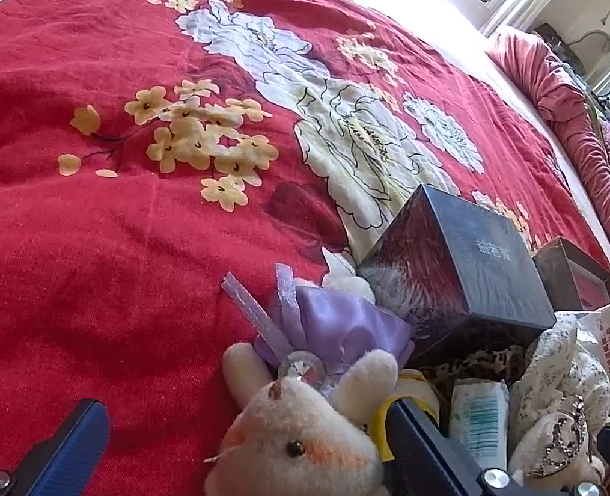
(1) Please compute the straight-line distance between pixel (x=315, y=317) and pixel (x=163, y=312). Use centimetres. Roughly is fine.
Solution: My estimate is 6 centimetres.
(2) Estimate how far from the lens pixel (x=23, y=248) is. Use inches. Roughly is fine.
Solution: Depth: 4 inches.
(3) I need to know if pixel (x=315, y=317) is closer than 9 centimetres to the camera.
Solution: Nope.
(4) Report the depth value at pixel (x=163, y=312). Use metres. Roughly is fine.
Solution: It's roughly 0.13 metres from the lens.
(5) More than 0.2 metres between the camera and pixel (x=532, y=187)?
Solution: Yep.
